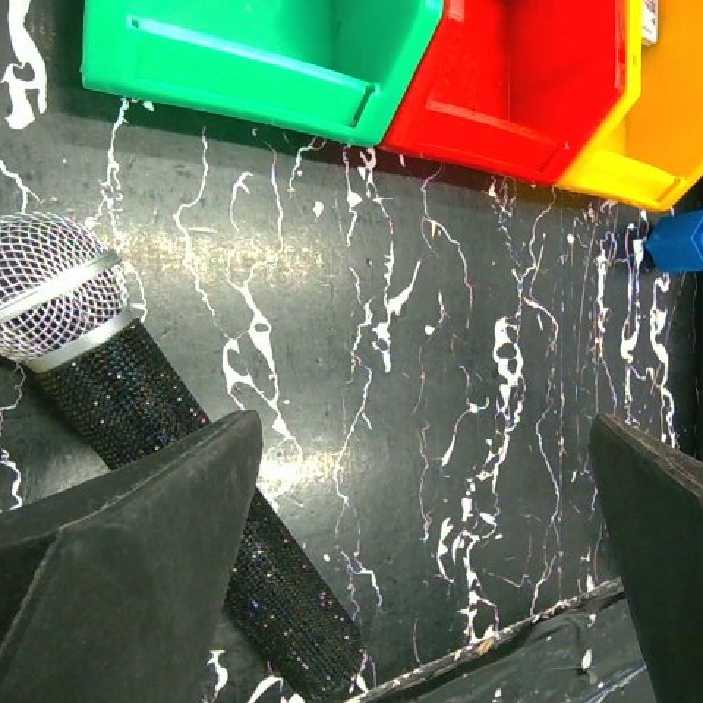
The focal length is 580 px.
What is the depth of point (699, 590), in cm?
8.9
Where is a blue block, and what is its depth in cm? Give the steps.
Pixel: (684, 242)
Edges: (679, 215), (688, 271)
Span in the image = sqrt((688 - 679)^2 + (271 - 215)^2) = 57 px
Physical span: about 4.3 cm
Depth = focal length * physical span / span in the image = 580 * 4.3 / 57 = 43.8 cm
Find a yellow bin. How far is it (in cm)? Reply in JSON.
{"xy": [652, 150], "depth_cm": 40.9}
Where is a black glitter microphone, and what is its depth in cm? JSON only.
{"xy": [53, 314], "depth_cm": 17.9}
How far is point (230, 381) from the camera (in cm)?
26.1
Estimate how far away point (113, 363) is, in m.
0.20
